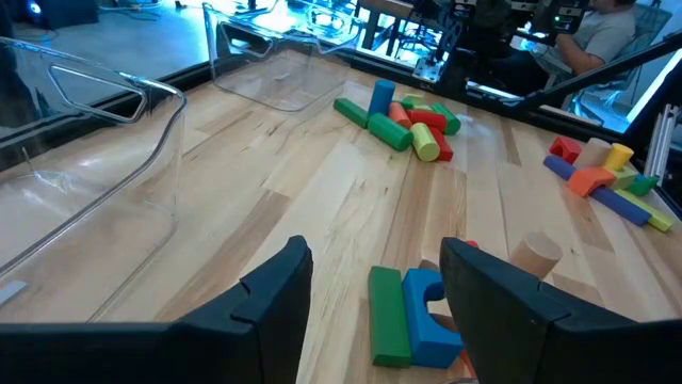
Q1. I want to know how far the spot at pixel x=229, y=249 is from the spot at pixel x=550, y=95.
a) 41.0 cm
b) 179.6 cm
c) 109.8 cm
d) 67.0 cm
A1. d

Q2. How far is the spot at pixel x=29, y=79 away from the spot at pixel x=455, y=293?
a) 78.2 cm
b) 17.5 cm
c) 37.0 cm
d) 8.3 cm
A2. c

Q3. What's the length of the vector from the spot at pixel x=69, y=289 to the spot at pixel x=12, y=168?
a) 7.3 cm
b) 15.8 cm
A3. b

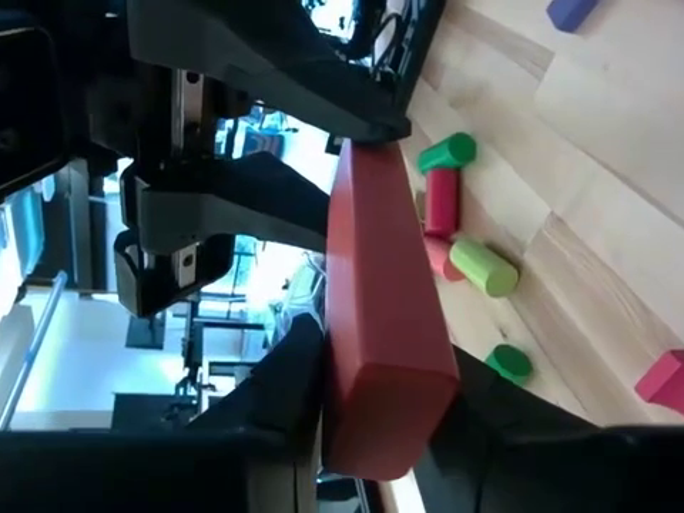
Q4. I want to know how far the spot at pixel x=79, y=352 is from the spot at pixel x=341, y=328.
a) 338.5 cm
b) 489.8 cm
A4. b

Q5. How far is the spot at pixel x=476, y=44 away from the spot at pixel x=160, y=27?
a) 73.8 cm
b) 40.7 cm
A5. b

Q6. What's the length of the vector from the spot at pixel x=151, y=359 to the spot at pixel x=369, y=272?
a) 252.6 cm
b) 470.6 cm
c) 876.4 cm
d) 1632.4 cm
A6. b

